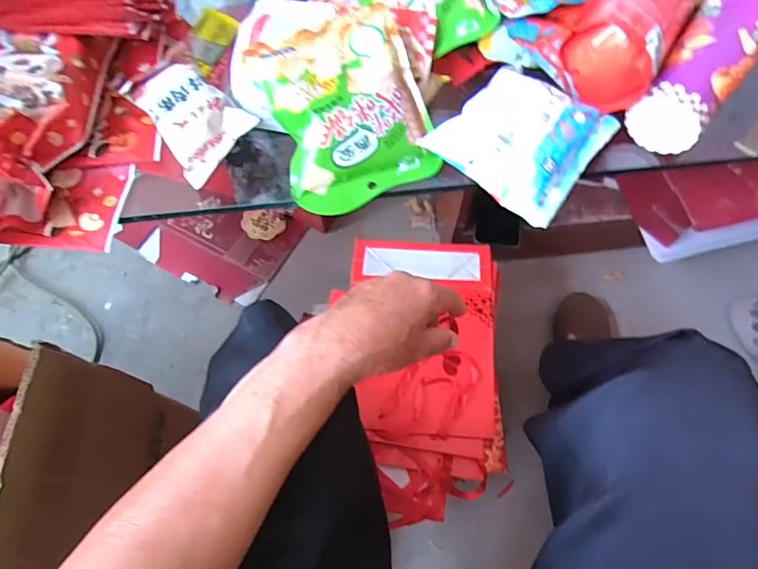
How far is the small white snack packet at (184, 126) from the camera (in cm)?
41.8
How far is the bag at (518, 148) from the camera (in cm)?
39.4
